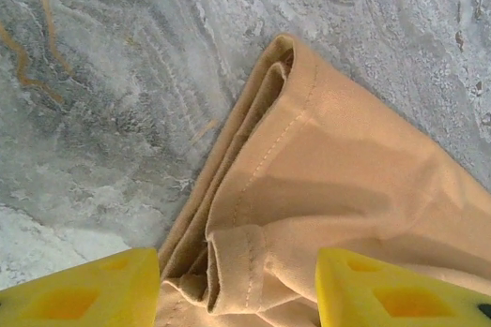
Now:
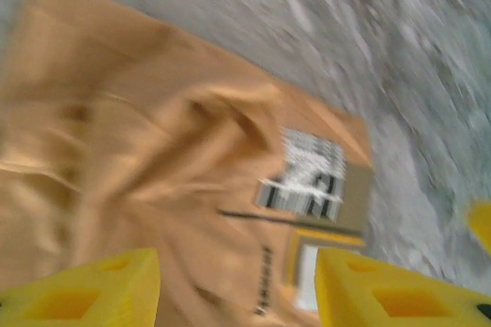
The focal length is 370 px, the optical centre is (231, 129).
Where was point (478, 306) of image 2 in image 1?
on the gripper
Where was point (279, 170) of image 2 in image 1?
hidden
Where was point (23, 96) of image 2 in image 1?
[211, 195]
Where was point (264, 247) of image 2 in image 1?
out of view
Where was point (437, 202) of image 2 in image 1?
out of view
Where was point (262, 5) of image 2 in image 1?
[477, 80]
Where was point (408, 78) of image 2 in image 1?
out of view
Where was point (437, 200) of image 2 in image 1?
out of view
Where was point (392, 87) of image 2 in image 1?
out of view
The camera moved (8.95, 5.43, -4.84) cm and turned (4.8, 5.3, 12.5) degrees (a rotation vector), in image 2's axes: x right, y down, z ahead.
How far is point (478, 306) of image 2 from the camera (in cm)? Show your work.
Match in image 1: it moves with the camera, so can't triangulate
Depth: about 6.2 cm
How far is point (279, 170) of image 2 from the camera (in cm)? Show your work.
Match in image 1: hidden, so can't triangulate
Depth: about 22.9 cm
